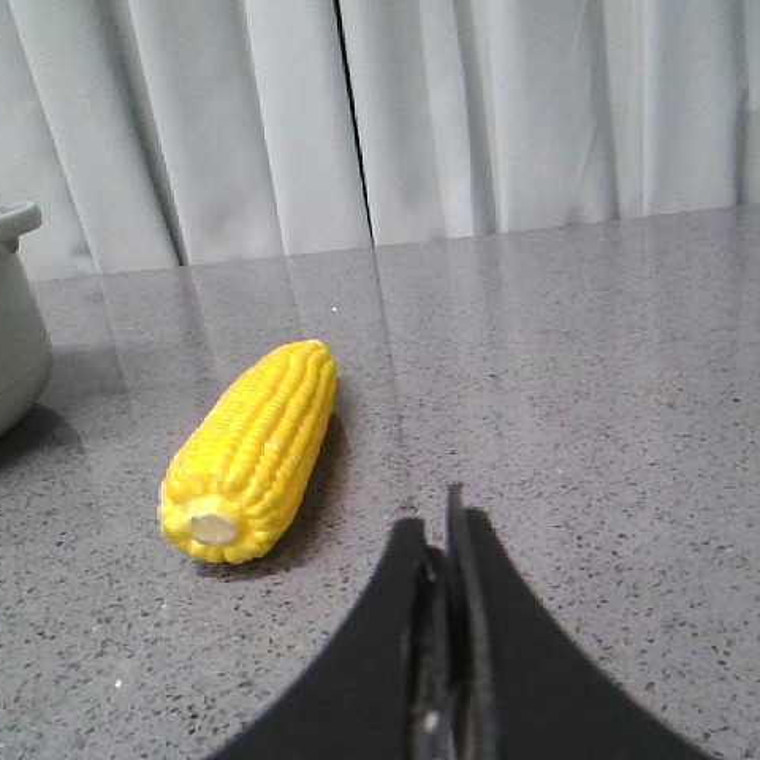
Query: How far should I advance the hand so its fingertips are level with the corn near (236, 478)? Answer in a sentence.
Result: The remaining forward travel before the fingers are even with the corn near (236, 478) is 148 mm.
Query: Say whether the arm needs to shift left or right to align with the corn near (236, 478). Answer in a sentence.
Result: The lateral correction needed for the corn near (236, 478) is to the left.
